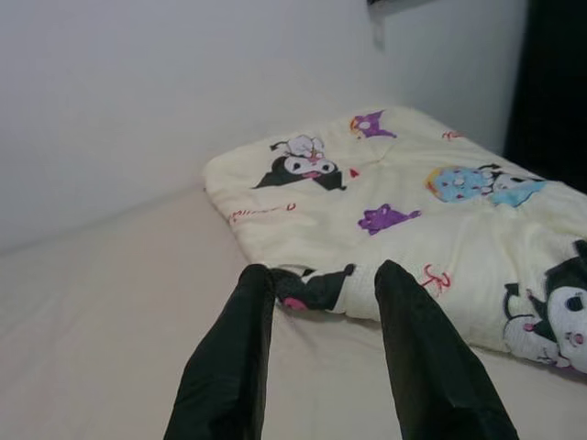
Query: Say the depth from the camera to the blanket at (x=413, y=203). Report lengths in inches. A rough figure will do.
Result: 28 inches, roughly.
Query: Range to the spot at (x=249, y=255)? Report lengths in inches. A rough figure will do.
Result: It's 27 inches away.
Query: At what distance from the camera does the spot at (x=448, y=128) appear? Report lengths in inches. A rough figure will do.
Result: 37 inches, roughly.
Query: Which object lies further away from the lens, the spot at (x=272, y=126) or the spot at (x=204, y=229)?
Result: The spot at (x=272, y=126) is the more distant one.
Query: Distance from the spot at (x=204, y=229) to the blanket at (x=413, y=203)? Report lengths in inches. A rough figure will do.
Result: About 17 inches, straight-line.
